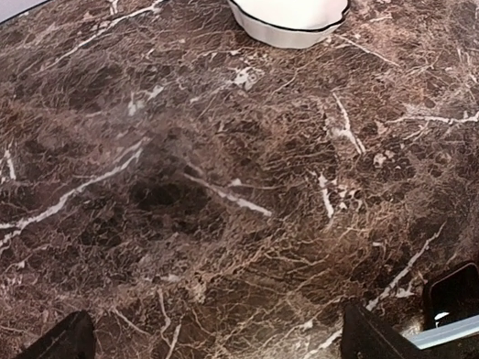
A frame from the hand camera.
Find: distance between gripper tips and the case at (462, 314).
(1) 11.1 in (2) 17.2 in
1
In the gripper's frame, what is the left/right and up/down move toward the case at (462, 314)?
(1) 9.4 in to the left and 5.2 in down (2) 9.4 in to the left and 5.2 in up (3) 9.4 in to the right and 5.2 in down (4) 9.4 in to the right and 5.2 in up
3
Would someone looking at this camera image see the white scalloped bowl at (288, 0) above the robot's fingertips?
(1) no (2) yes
2
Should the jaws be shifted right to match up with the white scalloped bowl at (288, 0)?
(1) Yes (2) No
1
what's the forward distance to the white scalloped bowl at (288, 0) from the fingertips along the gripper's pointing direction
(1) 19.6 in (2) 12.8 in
2
